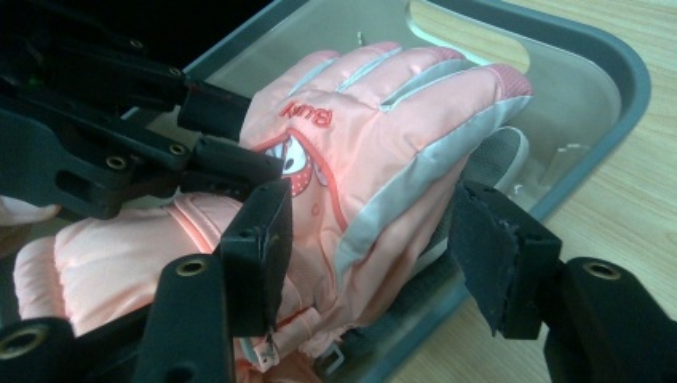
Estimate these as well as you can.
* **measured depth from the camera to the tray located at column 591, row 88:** 0.15m.
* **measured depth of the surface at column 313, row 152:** 0.12m.
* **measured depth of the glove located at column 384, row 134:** 0.11m.
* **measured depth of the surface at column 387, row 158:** 0.10m.
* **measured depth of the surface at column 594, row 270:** 0.07m.
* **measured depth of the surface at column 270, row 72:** 0.23m.
